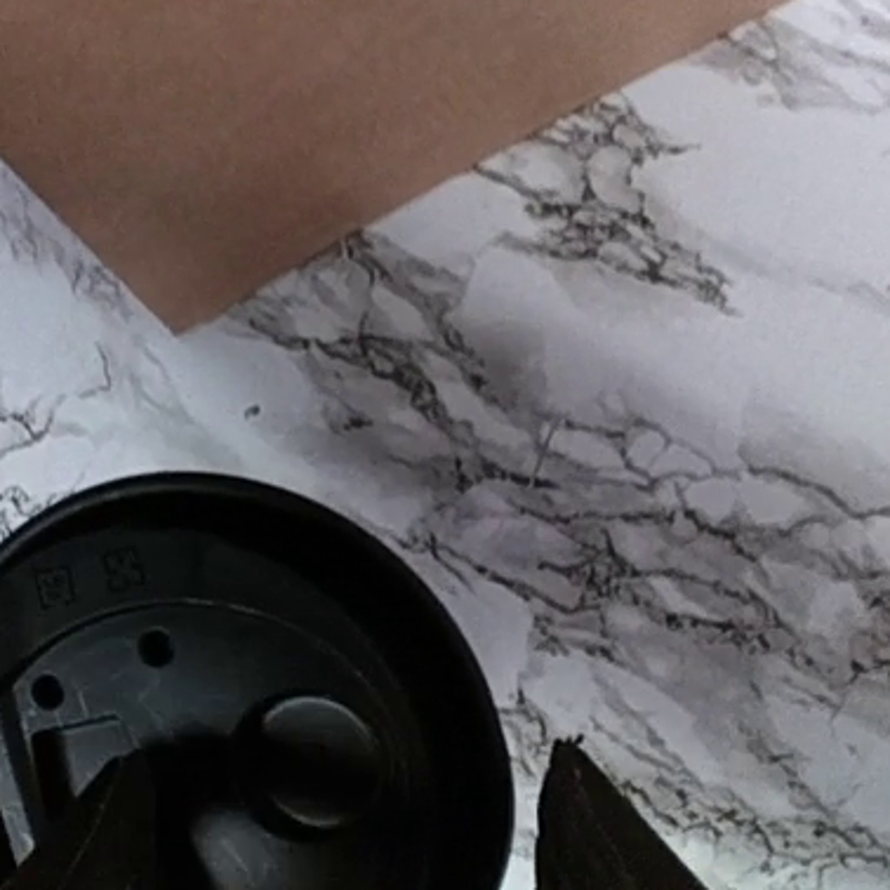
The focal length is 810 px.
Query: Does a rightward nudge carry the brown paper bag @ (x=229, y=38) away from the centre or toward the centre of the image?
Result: Toward the centre
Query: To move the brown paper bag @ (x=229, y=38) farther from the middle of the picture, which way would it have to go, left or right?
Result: Left
